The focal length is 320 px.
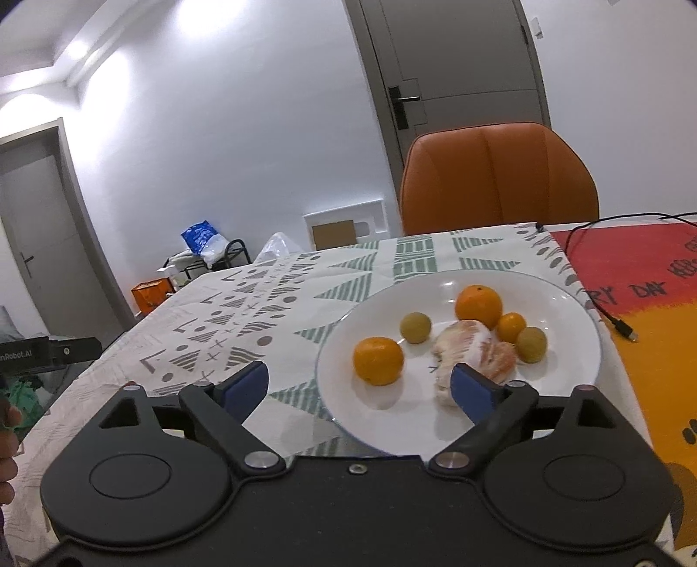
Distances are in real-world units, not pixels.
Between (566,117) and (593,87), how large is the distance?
0.337 meters

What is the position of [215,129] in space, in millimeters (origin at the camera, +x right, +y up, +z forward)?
(-860, 959, 1671)

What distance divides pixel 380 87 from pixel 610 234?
4.662ft

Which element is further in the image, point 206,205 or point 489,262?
point 206,205

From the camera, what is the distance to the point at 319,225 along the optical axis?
179.5cm

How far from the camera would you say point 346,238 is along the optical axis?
5.853 feet

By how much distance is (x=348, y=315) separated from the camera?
283 millimetres

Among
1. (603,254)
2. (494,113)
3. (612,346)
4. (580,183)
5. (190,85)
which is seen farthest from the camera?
(190,85)

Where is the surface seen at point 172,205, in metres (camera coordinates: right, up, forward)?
(-1.301, 0.580, 1.973)

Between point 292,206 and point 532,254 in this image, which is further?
point 292,206

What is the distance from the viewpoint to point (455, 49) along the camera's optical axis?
4.059ft

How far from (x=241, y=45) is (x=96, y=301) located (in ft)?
7.529

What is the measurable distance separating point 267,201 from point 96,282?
5.925 ft

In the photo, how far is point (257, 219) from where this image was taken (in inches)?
75.28

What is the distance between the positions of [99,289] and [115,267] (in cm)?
25.2

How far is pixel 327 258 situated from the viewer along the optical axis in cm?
52.8

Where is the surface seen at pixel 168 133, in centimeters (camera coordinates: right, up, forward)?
(-126.1, 103.1, 172.0)

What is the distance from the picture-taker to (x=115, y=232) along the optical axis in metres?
2.203

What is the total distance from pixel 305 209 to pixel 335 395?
171.7 cm

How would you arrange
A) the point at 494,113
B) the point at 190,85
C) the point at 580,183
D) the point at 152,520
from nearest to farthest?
the point at 152,520 → the point at 580,183 → the point at 494,113 → the point at 190,85

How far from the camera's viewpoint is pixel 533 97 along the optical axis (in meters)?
1.258

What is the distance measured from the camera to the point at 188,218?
200.1cm

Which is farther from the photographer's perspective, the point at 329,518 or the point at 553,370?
the point at 553,370
